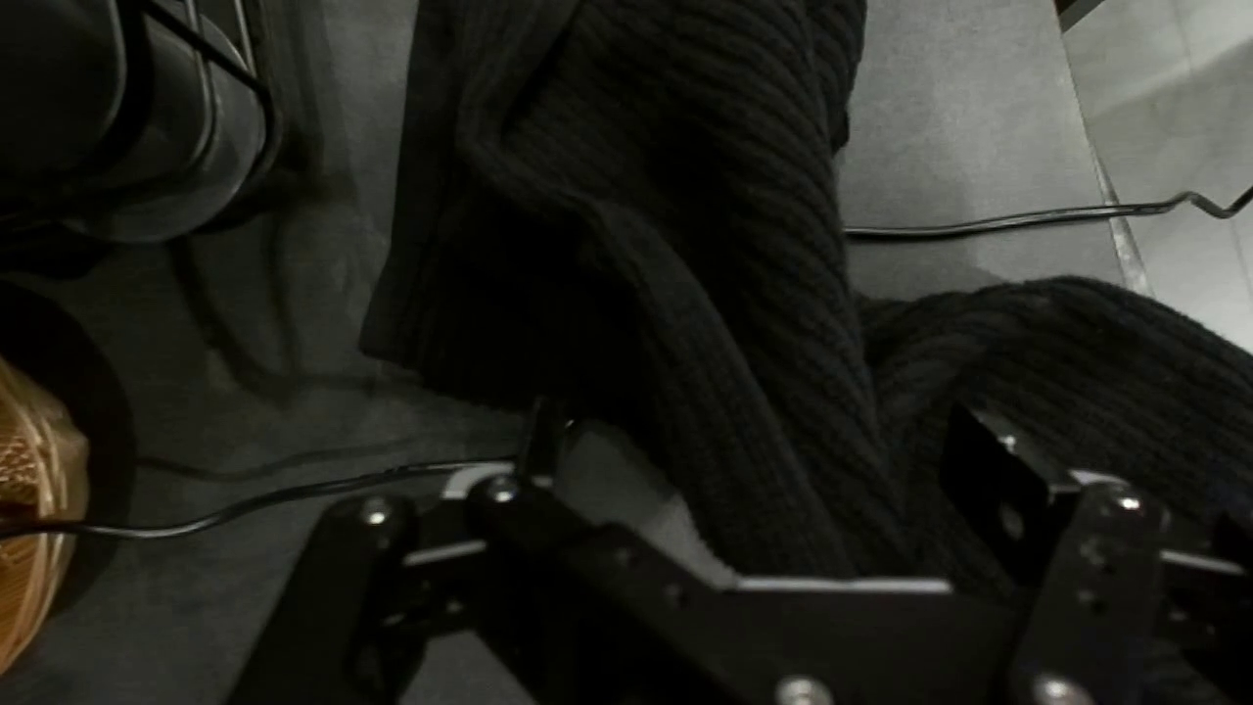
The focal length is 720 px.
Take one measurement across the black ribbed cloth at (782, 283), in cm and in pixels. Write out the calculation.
True span ≈ 25.8 cm
Endpoints: (392, 249), (1189, 320)
Span in pixels = √((1189 - 392)² + (320 - 249)²) = 800 px
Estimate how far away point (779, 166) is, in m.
0.150
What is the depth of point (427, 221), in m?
0.277
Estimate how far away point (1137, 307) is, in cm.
19.0
